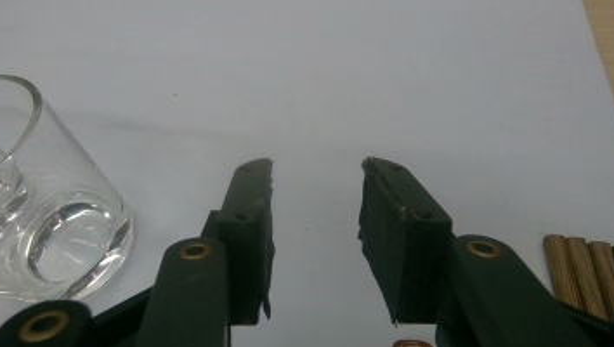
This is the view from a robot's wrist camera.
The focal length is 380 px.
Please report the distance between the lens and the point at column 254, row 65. Estimated at 26.1cm.
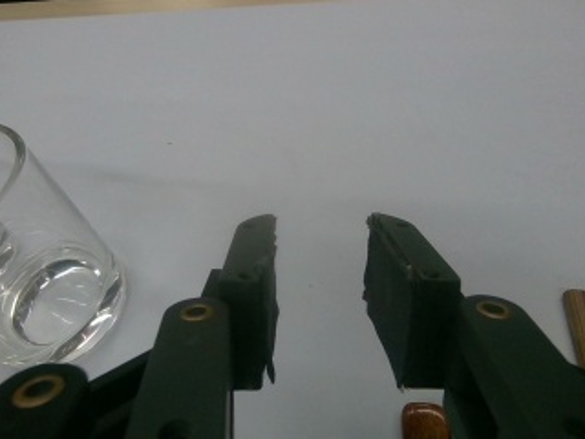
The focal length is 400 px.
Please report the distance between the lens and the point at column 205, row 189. Estimated at 22.7cm.
